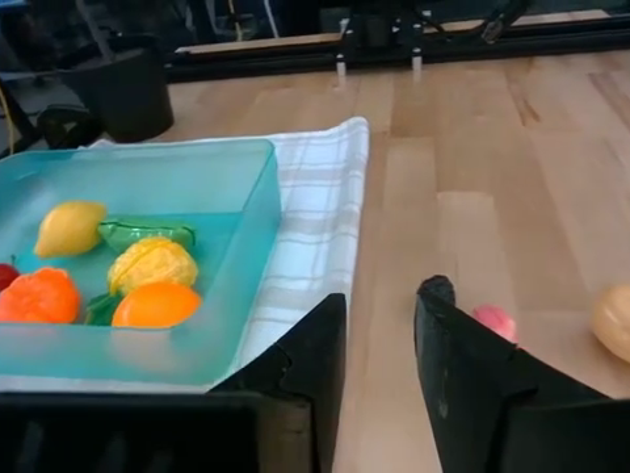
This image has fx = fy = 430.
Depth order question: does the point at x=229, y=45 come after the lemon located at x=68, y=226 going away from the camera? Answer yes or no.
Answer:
yes
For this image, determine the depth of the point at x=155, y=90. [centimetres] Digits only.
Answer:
52.3
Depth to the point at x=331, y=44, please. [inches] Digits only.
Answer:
26.0
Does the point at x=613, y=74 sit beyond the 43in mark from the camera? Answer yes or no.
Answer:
no
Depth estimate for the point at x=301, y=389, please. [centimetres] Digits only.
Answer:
6.1
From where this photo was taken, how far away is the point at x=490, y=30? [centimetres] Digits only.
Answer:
55.0
